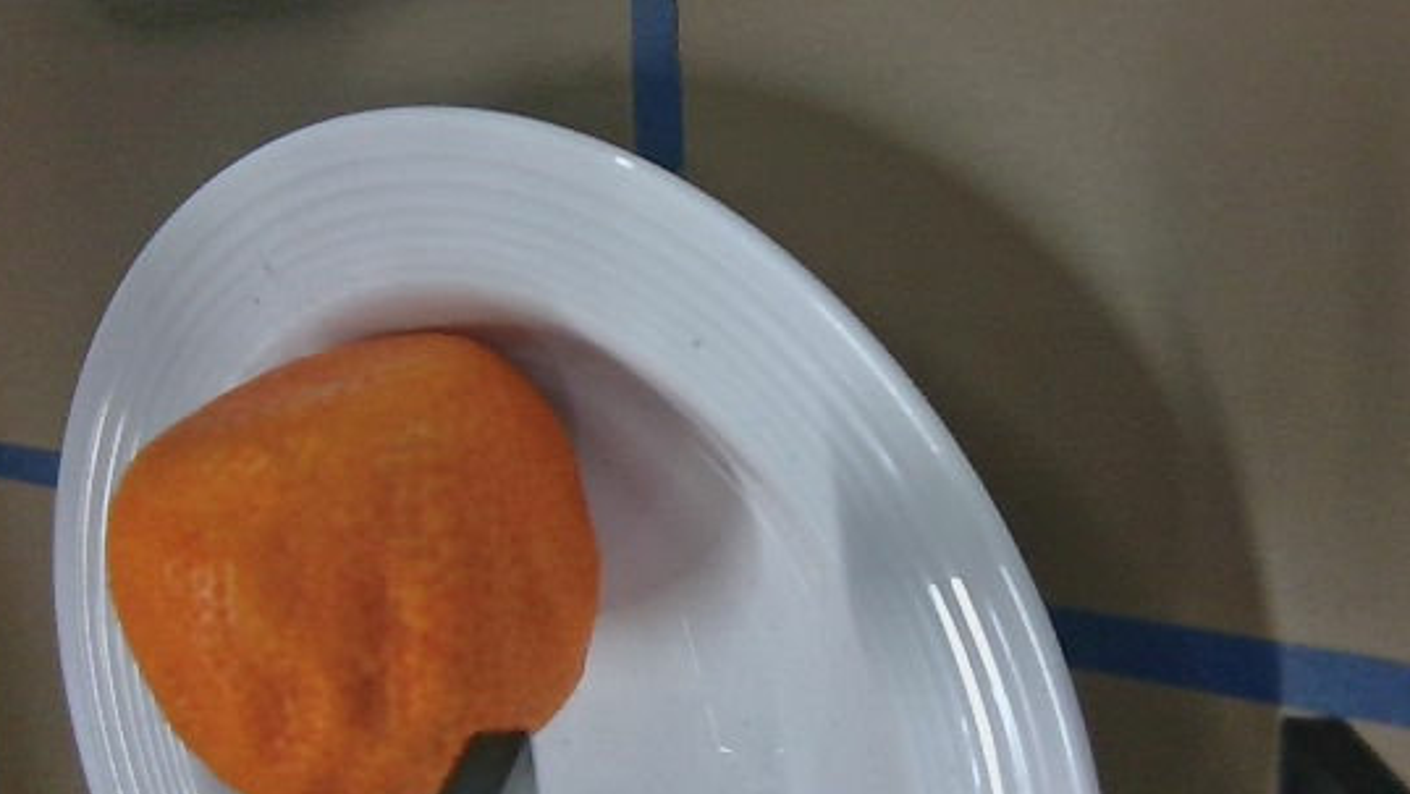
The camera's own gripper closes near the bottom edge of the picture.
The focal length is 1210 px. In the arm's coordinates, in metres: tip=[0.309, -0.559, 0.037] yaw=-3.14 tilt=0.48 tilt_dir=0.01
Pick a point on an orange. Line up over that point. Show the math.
Orange: pixel (352, 562)
Where the gripper would land: (945, 713)
Offset right in the picture ≈ -0.076 m
Offset up in the picture ≈ 0.023 m
Picture right, in the arm's axes = (cos(yaw), sin(yaw)) = (cos(-3.14), sin(-3.14)) = (-1.000, -0.002)
Picture up, in the arm's axes = (-sin(yaw), cos(yaw)) = (0.002, -1.000)
Move = offset right × picture right + offset up × picture up = -0.076 × (-1.000, -0.002) + 0.023 × (0.002, -1.000) = (0.076, -0.023) m
New position = tip + move = (0.309, -0.559) + (0.076, -0.023) = (0.385, -0.582) m
Distance to move = √(0.076² + (-0.023)²) = 0.079 m
Lined up before moving (within 0.02 m)? 0.079 ≥ 0.02, so no
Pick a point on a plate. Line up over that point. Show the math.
Plate: pixel (819, 737)
Where the gripper would land: (945, 713)
Offset right in the picture ≈ -0.030 m
Offset up in the picture ≈ -0.017 m
Picture right, in the arm's axes = (cos(yaw), sin(yaw)) = (cos(-3.14), sin(-3.14)) = (-1.000, -0.002)
Picture up, in the arm's axes = (-sin(yaw), cos(yaw)) = (0.002, -1.000)
Move = offset right × picture right + offset up × picture up = -0.030 × (-1.000, -0.002) + (-0.017) × (0.002, -1.000) = (0.030, 0.017) m
New position = tip + move = (0.309, -0.559) + (0.030, 0.017) = (0.339, -0.542) m
Distance to move = √(0.030² + 0.017²) = 0.034 m
Lined up before moving (within 0.02 m)? 0.034 ≥ 0.02, so no
